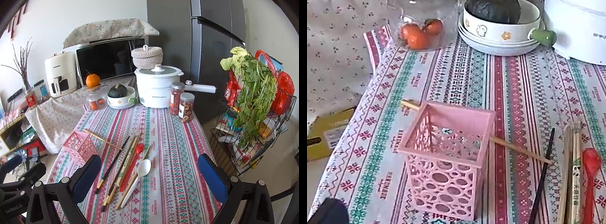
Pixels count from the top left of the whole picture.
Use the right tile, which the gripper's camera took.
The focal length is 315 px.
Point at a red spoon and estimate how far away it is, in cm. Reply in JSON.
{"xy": [588, 199], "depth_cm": 35.4}
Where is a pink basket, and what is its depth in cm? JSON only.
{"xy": [449, 166], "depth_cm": 27.3}
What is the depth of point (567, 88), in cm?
52.9
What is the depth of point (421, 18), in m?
0.574
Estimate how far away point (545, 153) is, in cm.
41.4
